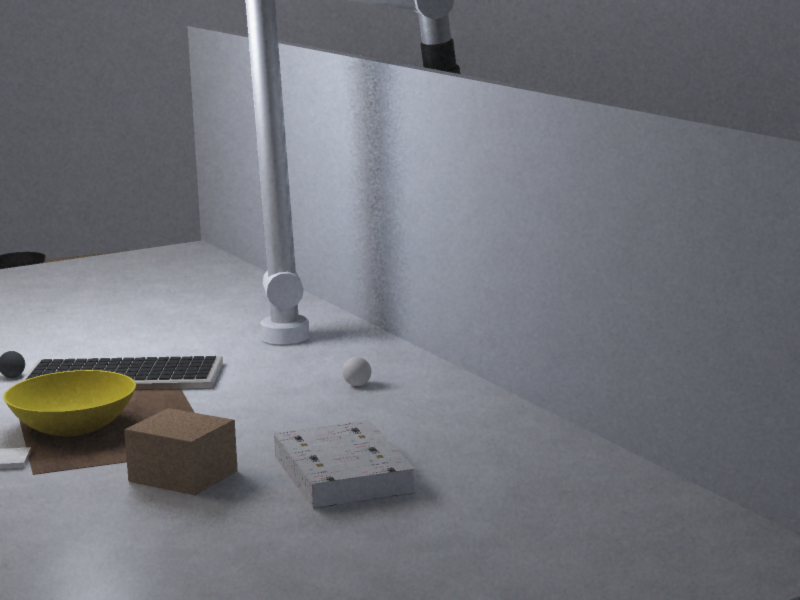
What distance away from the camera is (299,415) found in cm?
229.0

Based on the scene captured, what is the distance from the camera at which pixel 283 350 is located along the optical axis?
2605 millimetres

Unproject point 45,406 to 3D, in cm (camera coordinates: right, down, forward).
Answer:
(-52.0, 15.6, 230.8)

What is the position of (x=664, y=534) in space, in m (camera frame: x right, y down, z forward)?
(0.310, 0.275, 1.846)

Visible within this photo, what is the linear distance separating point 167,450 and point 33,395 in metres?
0.386

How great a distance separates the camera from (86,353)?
2.621 m

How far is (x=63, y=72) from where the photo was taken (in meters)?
5.018

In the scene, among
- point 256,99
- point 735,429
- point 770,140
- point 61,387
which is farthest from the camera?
point 256,99

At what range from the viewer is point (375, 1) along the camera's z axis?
2507 millimetres

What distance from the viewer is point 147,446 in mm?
2024

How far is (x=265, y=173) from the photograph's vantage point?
8.433 feet

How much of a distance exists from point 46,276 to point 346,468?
1344mm

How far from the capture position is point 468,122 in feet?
7.717

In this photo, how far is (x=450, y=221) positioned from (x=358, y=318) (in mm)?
398

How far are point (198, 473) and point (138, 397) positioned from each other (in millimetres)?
414

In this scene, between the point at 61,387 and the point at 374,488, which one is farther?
the point at 61,387

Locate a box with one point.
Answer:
(181, 451)

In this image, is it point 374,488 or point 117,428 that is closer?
point 374,488
